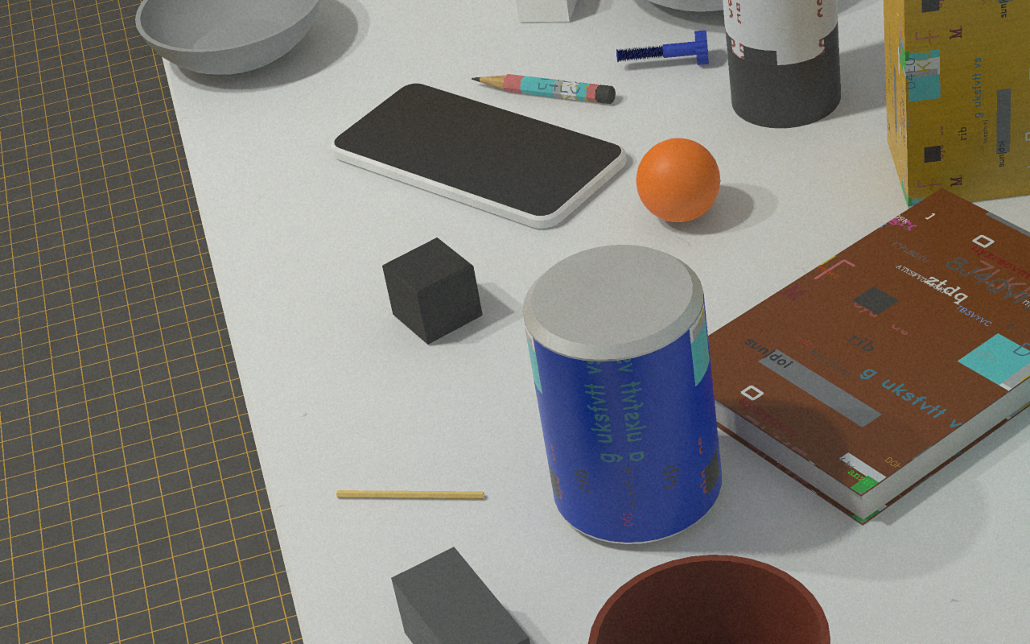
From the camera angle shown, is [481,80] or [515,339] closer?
[515,339]

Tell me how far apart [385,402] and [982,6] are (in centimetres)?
33.7

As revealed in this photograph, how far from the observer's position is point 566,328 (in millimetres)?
813

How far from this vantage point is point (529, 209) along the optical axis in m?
1.059

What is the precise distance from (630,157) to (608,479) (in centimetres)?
30.0

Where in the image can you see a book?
(883, 356)

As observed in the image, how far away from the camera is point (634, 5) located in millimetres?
1225

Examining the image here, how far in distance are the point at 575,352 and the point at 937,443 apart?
17.4cm

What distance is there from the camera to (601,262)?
33.22 inches

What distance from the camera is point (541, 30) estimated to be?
1217mm

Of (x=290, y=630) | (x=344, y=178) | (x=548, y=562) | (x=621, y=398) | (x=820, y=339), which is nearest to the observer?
(x=621, y=398)

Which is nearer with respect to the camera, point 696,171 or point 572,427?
point 572,427

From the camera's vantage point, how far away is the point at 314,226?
108.8 centimetres

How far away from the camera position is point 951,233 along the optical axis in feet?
3.209

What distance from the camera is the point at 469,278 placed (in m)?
0.989

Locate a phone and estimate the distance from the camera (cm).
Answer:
[480, 154], 110.5 cm

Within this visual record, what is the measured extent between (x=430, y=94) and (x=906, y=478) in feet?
1.355

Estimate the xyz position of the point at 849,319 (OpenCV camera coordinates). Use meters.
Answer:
(0.154, -0.001, 0.938)

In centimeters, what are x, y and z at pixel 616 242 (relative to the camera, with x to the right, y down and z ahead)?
(5.2, -4.0, 104.0)
